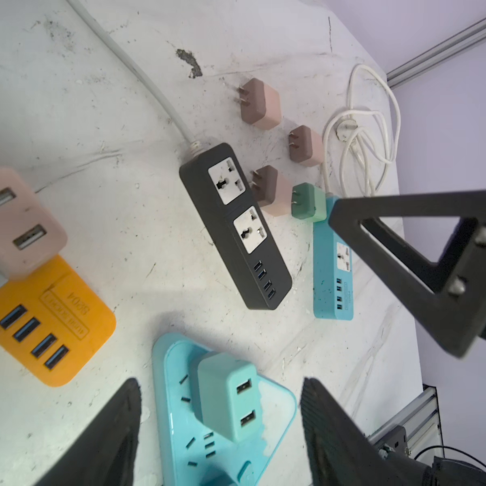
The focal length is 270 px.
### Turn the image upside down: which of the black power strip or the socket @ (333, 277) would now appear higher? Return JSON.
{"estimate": "the socket"}

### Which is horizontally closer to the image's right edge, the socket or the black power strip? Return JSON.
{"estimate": "the socket"}

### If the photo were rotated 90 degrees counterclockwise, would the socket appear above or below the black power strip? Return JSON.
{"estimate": "above"}

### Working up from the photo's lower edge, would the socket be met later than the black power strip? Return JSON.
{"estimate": "no"}

